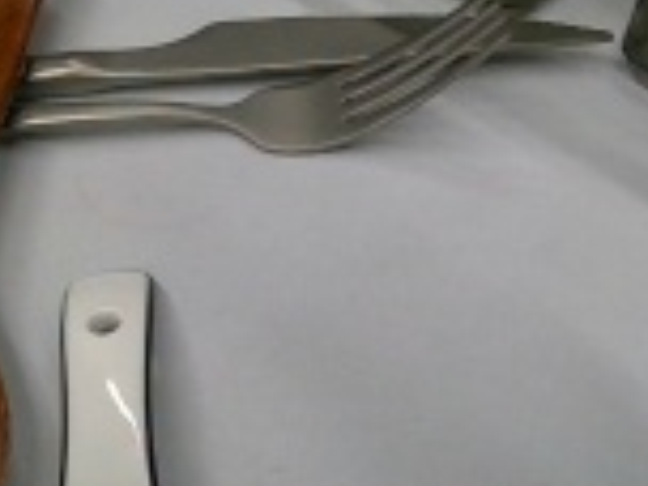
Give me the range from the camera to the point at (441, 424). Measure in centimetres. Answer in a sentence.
Looking through the camera, the point at (441, 424) is about 16.3 centimetres away.
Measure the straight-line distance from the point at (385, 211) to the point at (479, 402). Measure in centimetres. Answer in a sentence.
In the real scene, the point at (385, 211) and the point at (479, 402) are separated by 4.8 centimetres, point to point.
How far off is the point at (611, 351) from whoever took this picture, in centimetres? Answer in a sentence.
The camera sees the point at (611, 351) at a depth of 17.4 centimetres.
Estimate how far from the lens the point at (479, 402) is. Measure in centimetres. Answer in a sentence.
Along the camera's viewing axis, the point at (479, 402) is 16.6 centimetres out.
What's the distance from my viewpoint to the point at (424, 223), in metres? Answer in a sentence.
The depth of the point at (424, 223) is 0.193 metres.
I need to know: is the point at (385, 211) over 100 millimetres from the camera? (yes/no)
yes
